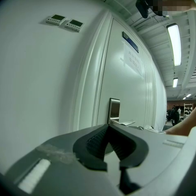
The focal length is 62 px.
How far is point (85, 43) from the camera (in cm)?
23.7
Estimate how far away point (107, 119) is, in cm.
29.4
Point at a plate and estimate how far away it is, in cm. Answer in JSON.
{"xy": [114, 109], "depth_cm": 31.4}
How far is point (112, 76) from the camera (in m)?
0.332
